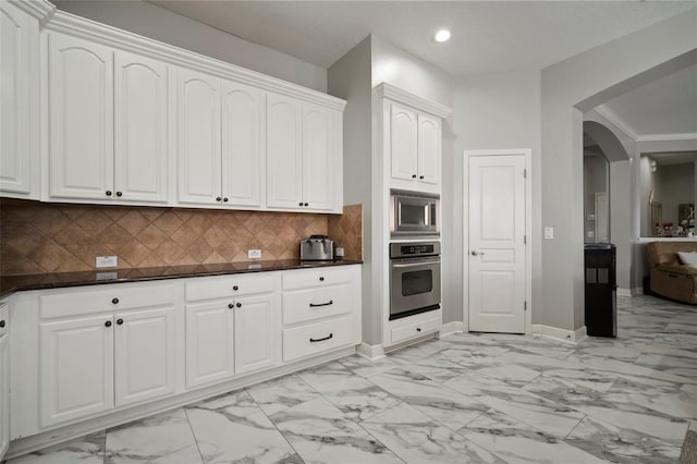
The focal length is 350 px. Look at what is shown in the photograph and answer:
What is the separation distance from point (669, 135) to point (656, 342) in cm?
502

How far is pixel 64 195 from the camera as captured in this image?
2.19 metres

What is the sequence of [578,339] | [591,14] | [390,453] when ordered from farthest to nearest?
[578,339], [591,14], [390,453]

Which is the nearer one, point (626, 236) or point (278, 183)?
point (278, 183)

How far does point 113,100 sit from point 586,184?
9.18 meters

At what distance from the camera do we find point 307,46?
345cm

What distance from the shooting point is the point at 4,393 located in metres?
1.73

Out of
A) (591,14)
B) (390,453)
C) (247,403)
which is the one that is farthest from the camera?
(591,14)

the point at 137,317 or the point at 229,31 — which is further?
the point at 229,31

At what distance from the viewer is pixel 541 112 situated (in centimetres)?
398

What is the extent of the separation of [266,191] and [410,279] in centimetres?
167

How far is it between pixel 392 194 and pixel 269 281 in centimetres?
145

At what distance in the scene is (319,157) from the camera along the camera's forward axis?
3.43 metres

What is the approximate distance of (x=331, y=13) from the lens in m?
2.97

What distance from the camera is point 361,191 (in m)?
3.38

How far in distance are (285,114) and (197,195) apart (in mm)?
1100

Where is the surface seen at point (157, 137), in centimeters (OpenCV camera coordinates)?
(-139, -69, 252)

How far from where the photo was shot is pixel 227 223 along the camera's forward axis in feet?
10.4

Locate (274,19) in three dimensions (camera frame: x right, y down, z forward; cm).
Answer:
(-64, -186, 302)

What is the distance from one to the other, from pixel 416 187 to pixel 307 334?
1.84 metres

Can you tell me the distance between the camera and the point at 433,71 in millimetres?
3939

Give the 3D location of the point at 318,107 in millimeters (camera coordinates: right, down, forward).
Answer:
(-294, -1226, 3406)

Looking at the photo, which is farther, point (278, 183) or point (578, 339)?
point (578, 339)
